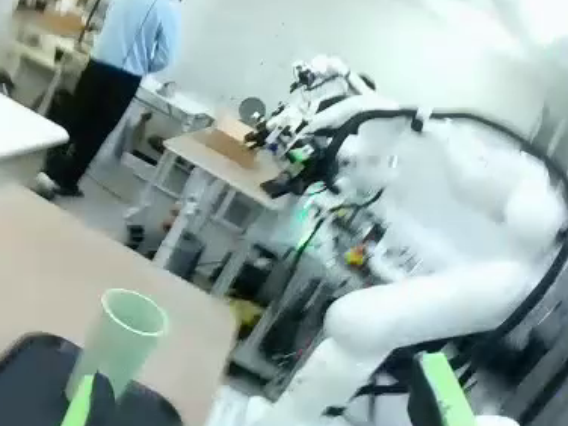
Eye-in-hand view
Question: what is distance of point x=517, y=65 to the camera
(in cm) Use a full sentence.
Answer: Along the camera's viewing axis, point x=517, y=65 is 525.1 cm out.

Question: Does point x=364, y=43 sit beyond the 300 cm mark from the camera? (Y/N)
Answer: Y.

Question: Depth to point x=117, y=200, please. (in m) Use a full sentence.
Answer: Point x=117, y=200 lies at roughly 4.028 m from the camera.

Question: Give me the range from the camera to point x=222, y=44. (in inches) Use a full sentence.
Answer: The estimated depth of point x=222, y=44 from the camera is 212.7 in.

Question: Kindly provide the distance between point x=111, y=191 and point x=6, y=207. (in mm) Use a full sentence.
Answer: The distance from point x=111, y=191 to point x=6, y=207 is 3236 mm.

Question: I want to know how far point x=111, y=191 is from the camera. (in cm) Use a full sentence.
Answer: Along the camera's viewing axis, point x=111, y=191 is 414.1 cm out.

